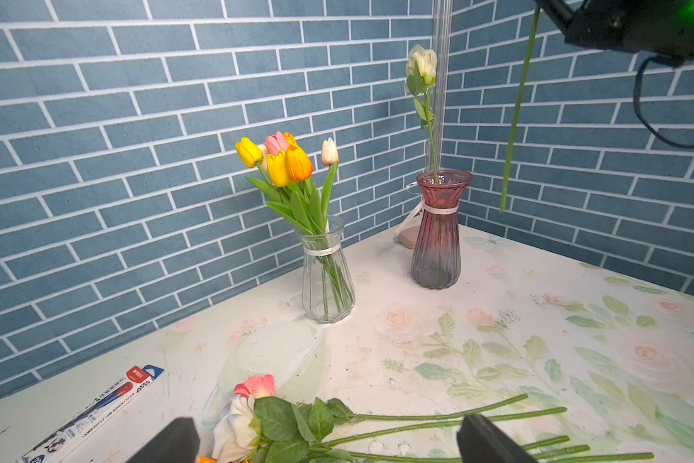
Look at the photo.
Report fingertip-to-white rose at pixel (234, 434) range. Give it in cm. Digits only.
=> 28.8
